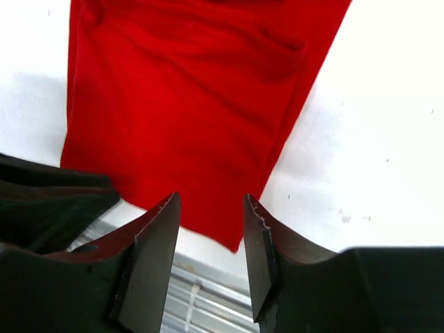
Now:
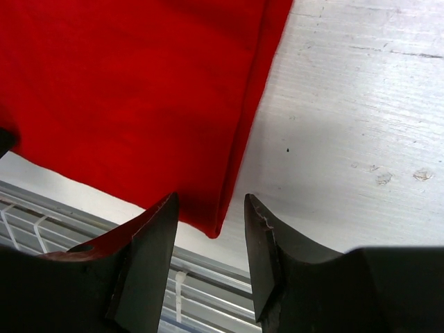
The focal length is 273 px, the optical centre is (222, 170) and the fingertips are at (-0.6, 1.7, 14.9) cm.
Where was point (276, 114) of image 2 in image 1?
[283, 174]
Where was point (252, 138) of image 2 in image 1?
[267, 187]
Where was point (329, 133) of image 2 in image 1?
[314, 188]
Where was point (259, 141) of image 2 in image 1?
[271, 189]
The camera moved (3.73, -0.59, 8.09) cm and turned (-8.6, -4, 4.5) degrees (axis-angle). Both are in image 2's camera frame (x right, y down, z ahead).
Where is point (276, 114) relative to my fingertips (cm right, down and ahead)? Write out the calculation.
Same point in image 1: (283, 174)
Lens distortion: small
Without the rotation = (283, 174) rotated by (8.6, 4, -4.5) degrees = (303, 127)
Disparity in x = 303 − 276 = 27 px
Pixels from centre = 303 − 222 = 81 px
Depth = (focal length × move right − pixels from centre × move ahead) ÷ disparity = (273 × 3.73 − 81 × 8.09) ÷ 27 = (1018.29 − 655.29) ÷ 27 = 363 ÷ 27 = 13.4 cm
Right of the camera = (x − centre x) × depth ÷ focal length = (276 − 222) × 13.4 ÷ 273 = 2.7 cm
Down from the camera = (y − centre y) × depth ÷ focal length = (114 − 170) × 13.4 ÷ 273 = -2.7 cm
From the fingertips = (right, down, depth) − fingertips = (2.7, -2.7, 13.4) − (-0.6, 1.7, 14.9) = (3.3, -4.4, -1.5) cm
Between the fingers? no
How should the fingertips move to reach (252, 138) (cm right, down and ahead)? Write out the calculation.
Same point in image 1: (267, 187)
Lens distortion: small
Without the rotation = (267, 187) rotated by (8.6, 4, -4.5) degrees = (287, 141)
Disparity in x = 287 − 252 = 35 px
Pixels from centre = 287 − 222 = 65 px
Depth = (focal length × move right − pixels from centre × move ahead) ÷ disparity = (273 × 3.73 − 65 × 8.09) ÷ 35 = (1018.29 − 525.85) ÷ 35 = 492.44 ÷ 35 = 14.1 cm
Right of the camera = (x − centre x) × depth ÷ focal length = (252 − 222) × 14.1 ÷ 273 = 1.5 cm
Down from the camera = (y − centre y) × depth ÷ focal length = (138 − 170) × 14.1 ÷ 273 = -1.7 cm
From the fingertips = (right, down, depth) − fingertips = (1.5, -1.7, 14.1) − (-0.6, 1.7, 14.9) = (2.1, -3.4, -0.8) cm
Between the fingers? no
